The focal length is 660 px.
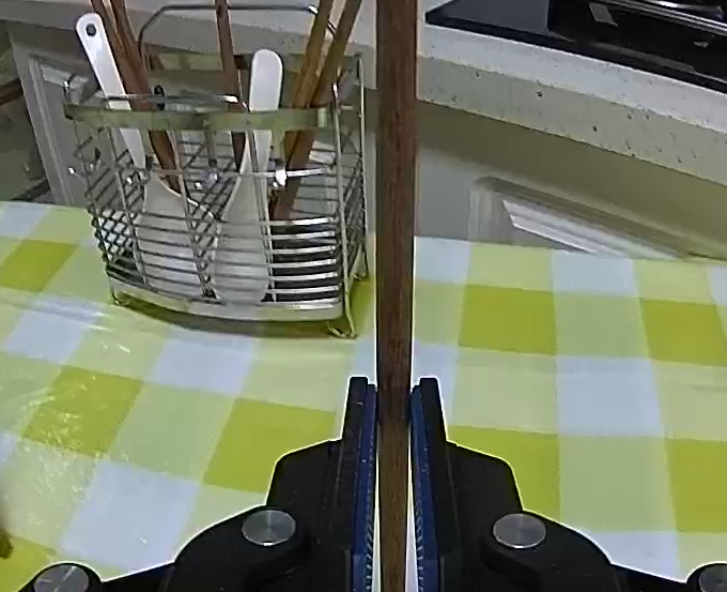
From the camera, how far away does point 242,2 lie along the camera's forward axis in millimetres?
623

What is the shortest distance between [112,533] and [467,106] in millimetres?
372

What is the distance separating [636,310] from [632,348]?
34mm

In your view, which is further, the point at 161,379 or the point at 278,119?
the point at 161,379

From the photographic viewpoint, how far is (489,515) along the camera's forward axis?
0.084 m

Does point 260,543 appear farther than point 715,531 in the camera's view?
No

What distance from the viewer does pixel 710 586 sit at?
0.211 ft

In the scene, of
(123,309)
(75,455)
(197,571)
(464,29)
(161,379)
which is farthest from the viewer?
(464,29)

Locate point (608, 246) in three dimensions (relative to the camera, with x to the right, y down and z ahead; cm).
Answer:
(19.4, -3.7, 49.6)

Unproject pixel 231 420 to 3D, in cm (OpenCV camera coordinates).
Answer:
(-6.9, 6.5, 33.7)

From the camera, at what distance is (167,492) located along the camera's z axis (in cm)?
30.1

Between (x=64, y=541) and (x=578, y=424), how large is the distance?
26.2 cm

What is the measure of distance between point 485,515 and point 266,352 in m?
0.300

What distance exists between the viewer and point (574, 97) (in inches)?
16.46

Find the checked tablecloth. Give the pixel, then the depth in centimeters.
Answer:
(601,390), 34.0 centimeters

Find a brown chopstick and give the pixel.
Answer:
(395, 133)

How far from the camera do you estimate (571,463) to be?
1.005ft

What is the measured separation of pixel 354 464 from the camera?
0.096m

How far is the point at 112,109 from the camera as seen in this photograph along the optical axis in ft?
0.969
